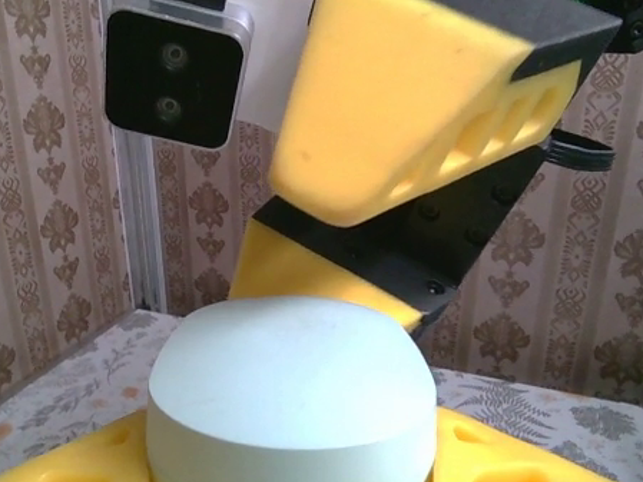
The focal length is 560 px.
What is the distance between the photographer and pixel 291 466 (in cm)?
5.8

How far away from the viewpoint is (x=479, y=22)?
0.082m

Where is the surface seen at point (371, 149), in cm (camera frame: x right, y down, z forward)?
(0.7, -1.3, 8.0)

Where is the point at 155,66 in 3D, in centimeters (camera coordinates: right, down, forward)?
(-4.7, -4.9, 15.4)

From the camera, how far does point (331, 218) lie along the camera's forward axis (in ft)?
0.266

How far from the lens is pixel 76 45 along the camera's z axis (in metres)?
0.709

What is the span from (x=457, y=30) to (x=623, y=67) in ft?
2.016

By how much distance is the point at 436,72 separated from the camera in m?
0.080

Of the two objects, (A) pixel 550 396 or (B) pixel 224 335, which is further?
(A) pixel 550 396

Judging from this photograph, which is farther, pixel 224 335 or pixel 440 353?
pixel 440 353

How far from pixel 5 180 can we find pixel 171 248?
291 millimetres

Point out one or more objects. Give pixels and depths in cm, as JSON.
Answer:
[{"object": "closed charging case", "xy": [289, 436], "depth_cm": 5.9}]

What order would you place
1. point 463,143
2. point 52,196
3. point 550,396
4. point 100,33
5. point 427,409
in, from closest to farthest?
point 427,409 < point 463,143 < point 550,396 < point 52,196 < point 100,33

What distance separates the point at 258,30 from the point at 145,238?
2.416 ft

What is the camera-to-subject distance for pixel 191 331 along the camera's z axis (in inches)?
3.16

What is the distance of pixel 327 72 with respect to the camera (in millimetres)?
82

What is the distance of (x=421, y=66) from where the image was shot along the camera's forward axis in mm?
81

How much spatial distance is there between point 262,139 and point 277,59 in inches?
23.60
